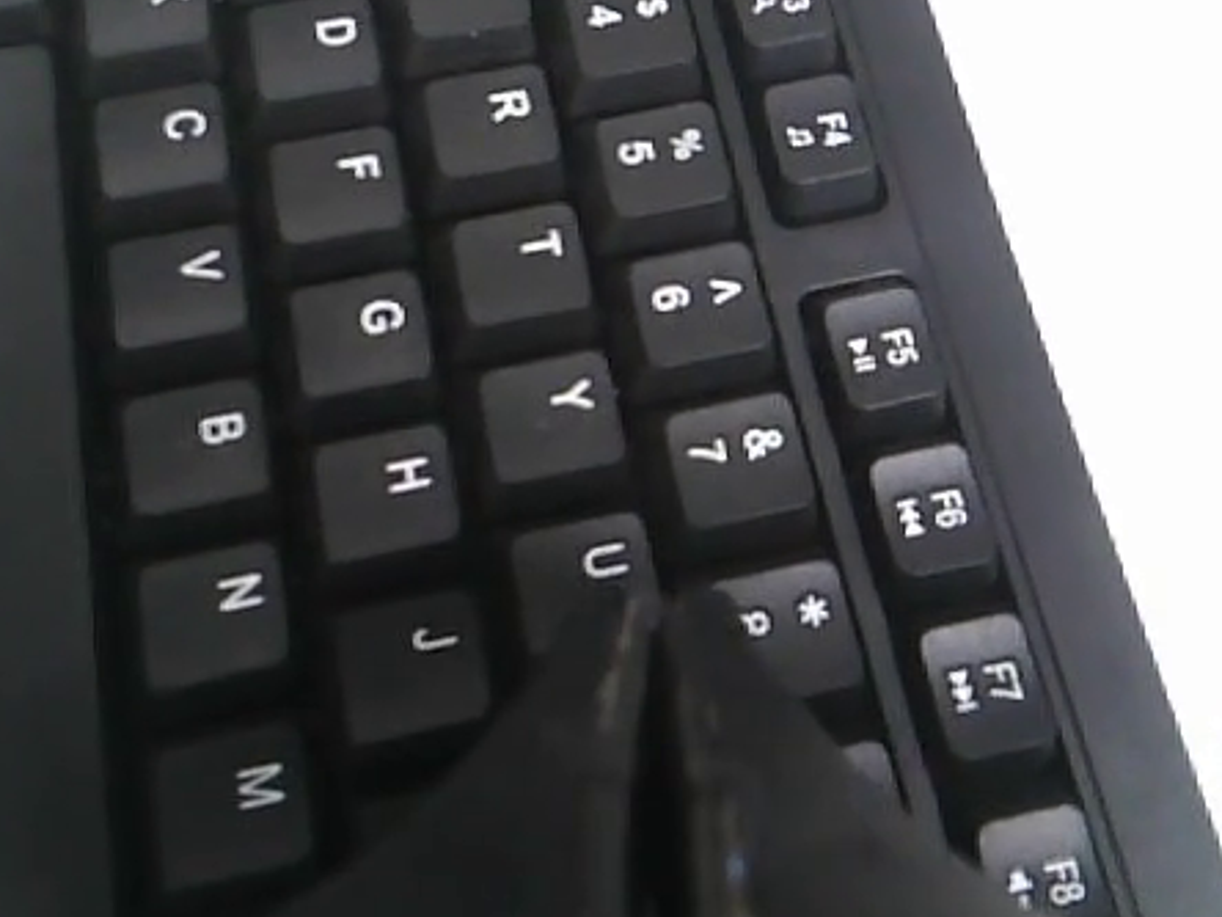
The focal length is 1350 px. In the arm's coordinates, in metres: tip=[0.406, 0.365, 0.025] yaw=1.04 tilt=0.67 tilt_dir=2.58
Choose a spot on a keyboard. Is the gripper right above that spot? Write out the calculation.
Keyboard: pixel (359, 221)
Going straight down, the gripper lands at: (643, 768)
Error right in the image ≈ -0.033 m
Error up in the image ≈ 0.060 m
Image right, in the arm's axes = (cos(yaw), sin(yaw)) = (cos(1.04), sin(1.04)) = (0.506, 0.862)
Image up, in the arm's axes = (-sin(yaw), cos(yaw)) = (-0.862, 0.506)
Move = error right × image right + error up × image up = -0.033 × (0.506, 0.862) + 0.060 × (-0.862, 0.506) = (-0.068, 0.002) m
New position = tip + move = (0.406, 0.365) + (-0.068, 0.002) = (0.338, 0.367) m
Length of the move = √((-0.068)² + 0.002²) = 0.068 m
Lined up (within 0.02 m)? 0.068 ≥ 0.02, so no
